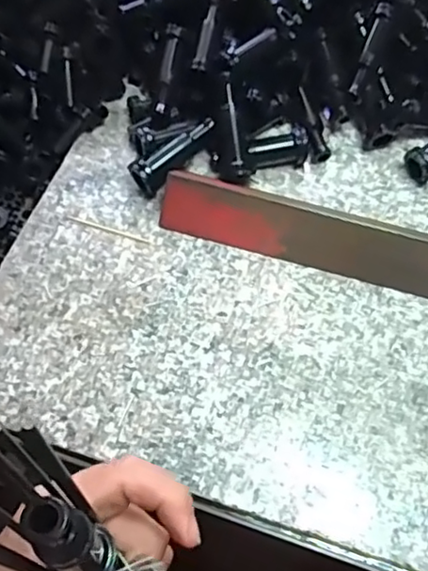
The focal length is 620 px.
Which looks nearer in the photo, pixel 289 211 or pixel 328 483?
pixel 328 483

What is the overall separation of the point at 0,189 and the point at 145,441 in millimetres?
223

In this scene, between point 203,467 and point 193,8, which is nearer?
point 203,467

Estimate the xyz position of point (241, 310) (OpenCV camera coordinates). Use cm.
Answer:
(1.8, 1.7, 39.8)

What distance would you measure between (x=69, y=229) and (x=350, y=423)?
225 millimetres

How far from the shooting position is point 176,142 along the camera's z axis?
438 millimetres

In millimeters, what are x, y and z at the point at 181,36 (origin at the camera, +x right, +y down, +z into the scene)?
(-22, -172, 463)

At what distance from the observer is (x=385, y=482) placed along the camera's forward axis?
340 millimetres

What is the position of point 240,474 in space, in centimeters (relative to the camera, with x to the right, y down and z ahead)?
(1.5, 10.8, 34.3)

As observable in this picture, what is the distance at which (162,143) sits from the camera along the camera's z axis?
44.3 cm

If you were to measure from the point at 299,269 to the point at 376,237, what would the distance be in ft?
0.176

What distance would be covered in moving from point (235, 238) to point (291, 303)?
0.193 ft

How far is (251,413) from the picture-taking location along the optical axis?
1.189 feet

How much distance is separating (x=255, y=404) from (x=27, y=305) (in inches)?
6.18

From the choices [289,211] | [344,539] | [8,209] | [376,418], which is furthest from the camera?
[8,209]

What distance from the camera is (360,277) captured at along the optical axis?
411 millimetres

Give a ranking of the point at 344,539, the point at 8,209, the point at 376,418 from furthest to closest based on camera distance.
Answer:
the point at 8,209
the point at 376,418
the point at 344,539

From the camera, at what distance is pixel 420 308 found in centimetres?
40.1

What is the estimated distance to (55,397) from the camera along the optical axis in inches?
14.45

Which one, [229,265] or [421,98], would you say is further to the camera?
[421,98]

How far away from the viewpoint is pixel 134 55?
1.565 feet

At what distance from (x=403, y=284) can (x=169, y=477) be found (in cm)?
22.9

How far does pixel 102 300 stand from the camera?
1.318 feet
